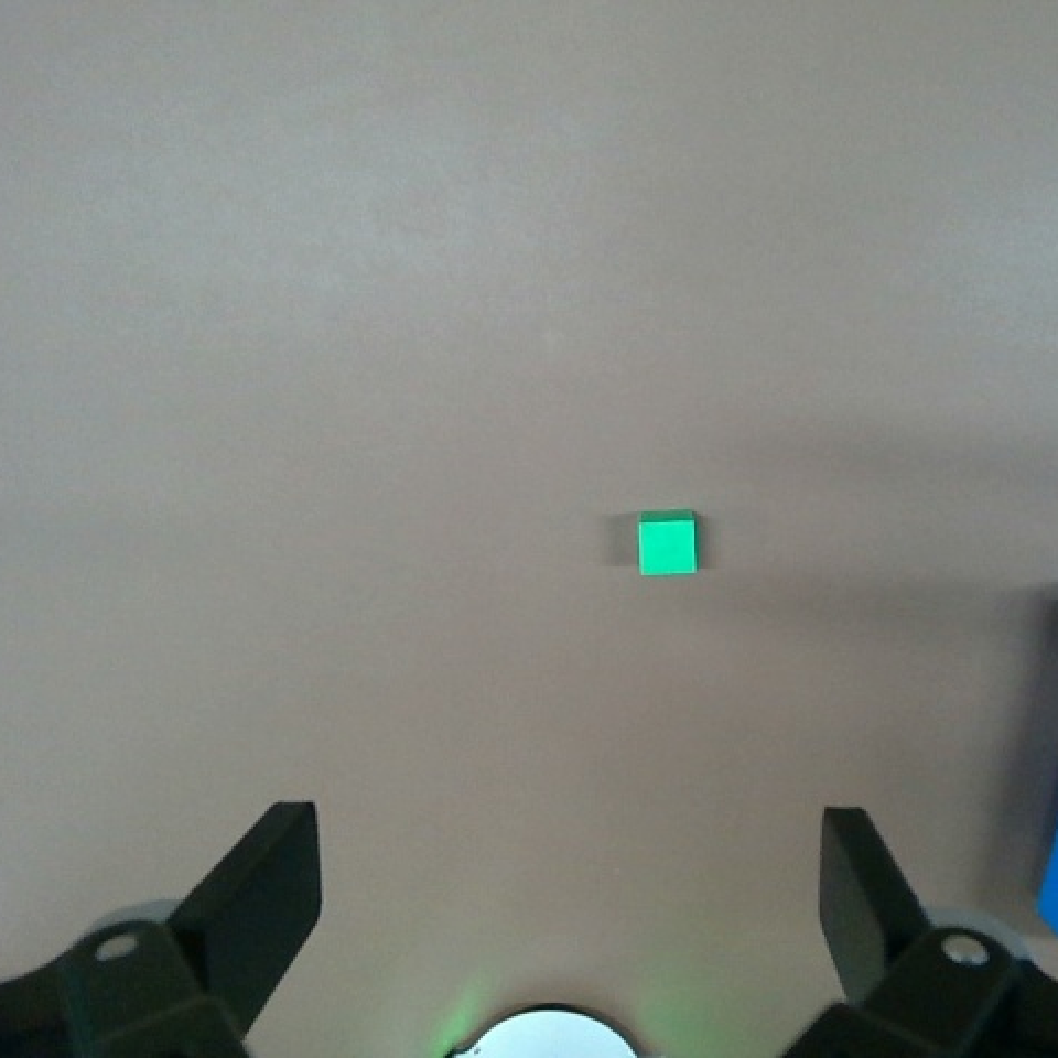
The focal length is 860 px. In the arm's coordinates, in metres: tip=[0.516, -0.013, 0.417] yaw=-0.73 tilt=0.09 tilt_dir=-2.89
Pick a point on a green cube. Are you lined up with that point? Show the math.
Green cube: at (666, 543)
Spot straight below the gripper: (639, 541)
Error right in the picture ≈ 0.017 m
Error up in the picture ≈ -0.001 m
Picture right, in the arm's axes = (cos(yaw), sin(yaw)) = (cos(-0.73), sin(-0.73)) = (0.745, -0.667)
Picture up, in the arm's axes = (-sin(yaw), cos(yaw)) = (0.667, 0.745)
Move = error right · picture right + error up · picture up = 0.017 · (0.745, -0.667) + (-0.001) · (0.667, 0.745) = (0.012, -0.012) m
Target = tip + move = (0.516, -0.013) + (0.012, -0.012) = (0.528, -0.025) m
Distance to move = √(0.012² + (-0.012)²) = 0.017 m
Lined up (within 0.02 m)? 0.017 < 0.02, so yes
